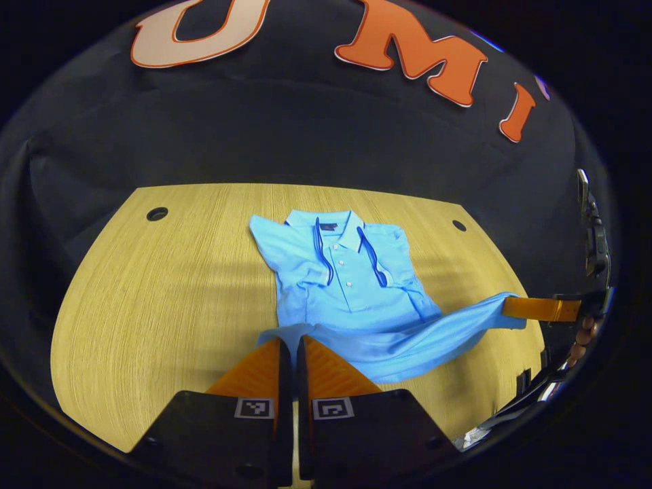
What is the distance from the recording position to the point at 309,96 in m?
0.345

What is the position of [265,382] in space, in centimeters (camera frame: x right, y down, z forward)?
(-2.6, 7.5, 8.1)

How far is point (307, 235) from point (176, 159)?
38.7 centimetres

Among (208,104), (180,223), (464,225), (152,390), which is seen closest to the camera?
(152,390)

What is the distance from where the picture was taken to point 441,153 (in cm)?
50.8

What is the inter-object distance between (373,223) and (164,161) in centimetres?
54.6

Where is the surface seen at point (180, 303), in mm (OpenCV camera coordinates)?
(-220, 105, 268)

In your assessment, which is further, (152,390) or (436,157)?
(436,157)

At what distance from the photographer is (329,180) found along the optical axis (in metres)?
0.565

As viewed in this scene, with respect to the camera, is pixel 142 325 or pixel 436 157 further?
pixel 436 157

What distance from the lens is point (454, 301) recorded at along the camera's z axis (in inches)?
15.28

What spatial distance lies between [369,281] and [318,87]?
44.0cm

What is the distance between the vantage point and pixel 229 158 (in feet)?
1.454

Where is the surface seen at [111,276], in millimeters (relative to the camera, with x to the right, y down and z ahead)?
(-397, 65, 252)

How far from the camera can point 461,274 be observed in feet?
1.503

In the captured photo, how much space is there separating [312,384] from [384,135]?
544 millimetres

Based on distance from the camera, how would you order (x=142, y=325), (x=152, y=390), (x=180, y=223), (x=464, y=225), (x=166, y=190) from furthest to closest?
(x=464, y=225) → (x=166, y=190) → (x=180, y=223) → (x=142, y=325) → (x=152, y=390)

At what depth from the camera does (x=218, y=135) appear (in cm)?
37.8

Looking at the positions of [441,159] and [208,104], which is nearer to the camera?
[208,104]

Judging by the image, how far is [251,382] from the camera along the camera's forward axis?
7.9cm

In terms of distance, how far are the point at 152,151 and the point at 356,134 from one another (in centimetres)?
49.0

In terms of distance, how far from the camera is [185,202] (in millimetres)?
454

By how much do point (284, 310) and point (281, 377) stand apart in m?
0.220
